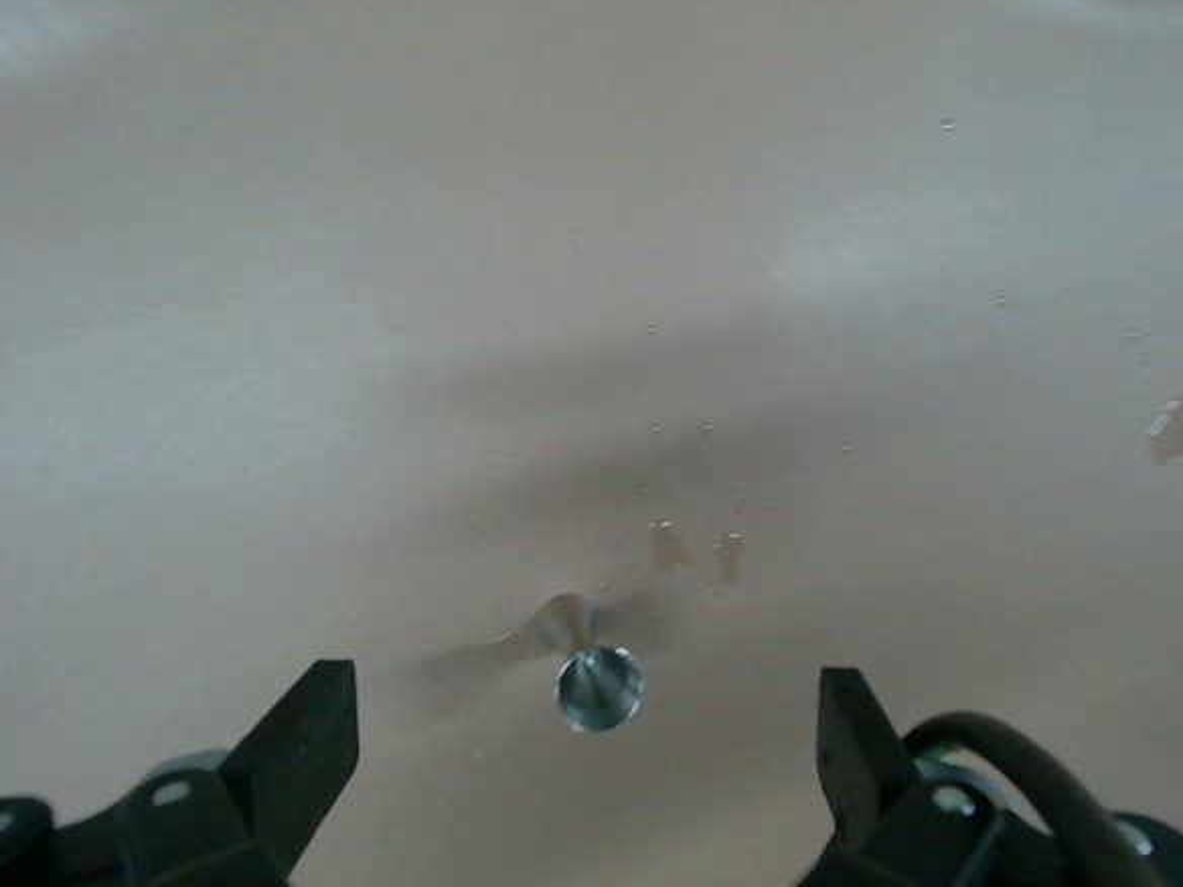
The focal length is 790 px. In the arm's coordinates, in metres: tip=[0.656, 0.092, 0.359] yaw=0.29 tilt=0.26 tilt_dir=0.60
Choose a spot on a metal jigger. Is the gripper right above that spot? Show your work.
Metal jigger: at (602, 683)
Where the gripper would land: (489, 502)
Gap right in the image ≈ 0.053 m
Gap up in the image ≈ -0.089 m
Image right, in the arm's axes = (cos(yaw), sin(yaw)) = (cos(0.29), sin(0.29)) = (0.958, 0.286)
Image up, in the arm's axes = (-sin(yaw), cos(yaw)) = (-0.286, 0.958)
Move = gap right × image right + gap up × image up = 0.053 × (0.958, 0.286) + (-0.089) × (-0.286, 0.958) = (0.076, -0.070) m
Target = tip + move = (0.656, 0.092) + (0.076, -0.070) = (0.732, 0.022) m
Length of the move = √(0.076² + (-0.070)²) = 0.103 m
Lined up (within 0.02 m)? 0.103 ≥ 0.02, so no
